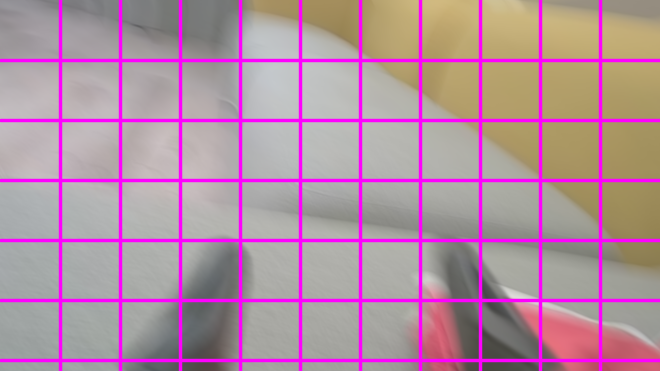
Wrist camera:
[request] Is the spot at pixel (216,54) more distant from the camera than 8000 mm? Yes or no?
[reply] no
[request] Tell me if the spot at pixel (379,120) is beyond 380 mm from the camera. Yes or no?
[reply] yes
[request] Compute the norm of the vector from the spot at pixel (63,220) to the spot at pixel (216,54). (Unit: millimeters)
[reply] 2988
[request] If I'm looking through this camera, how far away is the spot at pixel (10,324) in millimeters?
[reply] 231
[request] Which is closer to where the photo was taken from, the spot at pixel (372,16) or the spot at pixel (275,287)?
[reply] spot at pixel (275,287)
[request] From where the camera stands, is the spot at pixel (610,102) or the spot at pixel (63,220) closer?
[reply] spot at pixel (63,220)
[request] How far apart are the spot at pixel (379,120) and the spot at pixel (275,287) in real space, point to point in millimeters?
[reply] 637
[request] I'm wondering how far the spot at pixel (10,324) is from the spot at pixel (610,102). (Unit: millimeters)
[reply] 953
